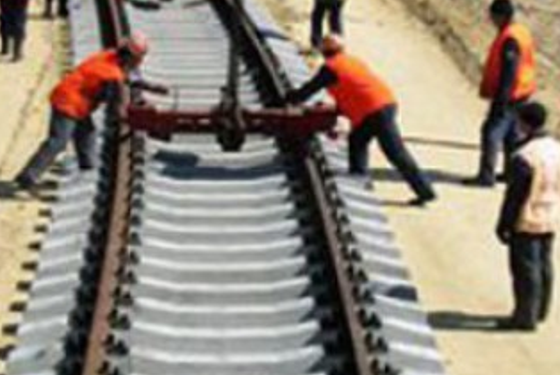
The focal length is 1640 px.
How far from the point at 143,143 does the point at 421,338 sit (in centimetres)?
436

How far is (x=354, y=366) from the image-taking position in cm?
952

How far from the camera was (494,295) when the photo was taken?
12.2 metres

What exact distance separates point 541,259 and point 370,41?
10.3 m

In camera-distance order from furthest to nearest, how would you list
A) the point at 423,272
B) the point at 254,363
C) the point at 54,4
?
the point at 54,4
the point at 423,272
the point at 254,363

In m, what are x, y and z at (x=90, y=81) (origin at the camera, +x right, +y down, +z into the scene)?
(-1.57, -0.87, 13.47)

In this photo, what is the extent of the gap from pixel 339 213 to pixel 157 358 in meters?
2.95

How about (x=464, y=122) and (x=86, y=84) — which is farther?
(x=464, y=122)

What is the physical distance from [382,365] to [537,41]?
17.2m

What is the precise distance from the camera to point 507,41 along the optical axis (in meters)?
14.4

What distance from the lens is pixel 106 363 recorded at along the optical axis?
30.9 feet

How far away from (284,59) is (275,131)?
456 cm

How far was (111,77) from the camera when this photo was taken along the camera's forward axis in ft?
44.3

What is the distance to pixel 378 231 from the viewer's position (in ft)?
41.8

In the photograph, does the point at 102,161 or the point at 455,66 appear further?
the point at 455,66

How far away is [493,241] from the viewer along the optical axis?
13.5m

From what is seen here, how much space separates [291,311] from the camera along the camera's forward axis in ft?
35.1

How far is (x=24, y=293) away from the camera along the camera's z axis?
11567 millimetres

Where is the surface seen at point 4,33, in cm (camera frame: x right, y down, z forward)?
(-310, -173, 1829)

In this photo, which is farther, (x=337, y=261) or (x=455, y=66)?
(x=455, y=66)

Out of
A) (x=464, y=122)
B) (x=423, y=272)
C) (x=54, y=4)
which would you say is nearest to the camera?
(x=423, y=272)

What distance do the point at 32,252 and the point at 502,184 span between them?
487cm

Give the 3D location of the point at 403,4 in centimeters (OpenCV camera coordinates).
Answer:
(185, -274, 2459)
